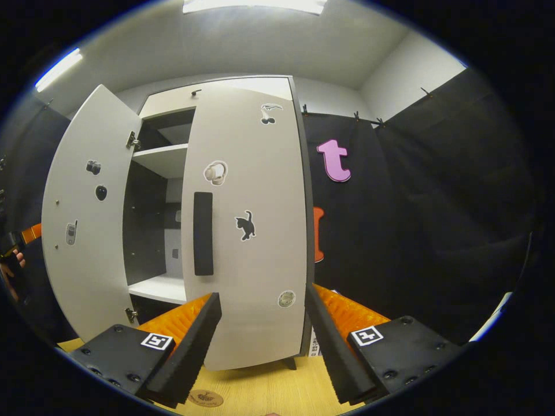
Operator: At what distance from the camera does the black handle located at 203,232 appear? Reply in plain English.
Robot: 36.6 centimeters or so.
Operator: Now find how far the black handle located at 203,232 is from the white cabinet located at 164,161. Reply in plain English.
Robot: Approximately 35.7 centimeters.
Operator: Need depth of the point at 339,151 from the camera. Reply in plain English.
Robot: 110.7 centimeters from the camera.
